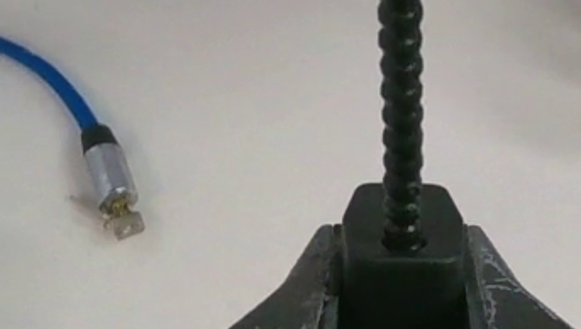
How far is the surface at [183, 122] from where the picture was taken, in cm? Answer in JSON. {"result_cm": 51.4}
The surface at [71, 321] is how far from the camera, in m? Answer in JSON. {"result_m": 0.463}
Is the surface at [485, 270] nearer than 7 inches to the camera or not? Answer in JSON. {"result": true}
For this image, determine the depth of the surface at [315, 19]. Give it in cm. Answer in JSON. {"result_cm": 53.4}
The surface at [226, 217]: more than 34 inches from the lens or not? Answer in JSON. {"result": false}
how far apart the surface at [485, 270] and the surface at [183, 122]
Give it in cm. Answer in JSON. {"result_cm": 41.7}
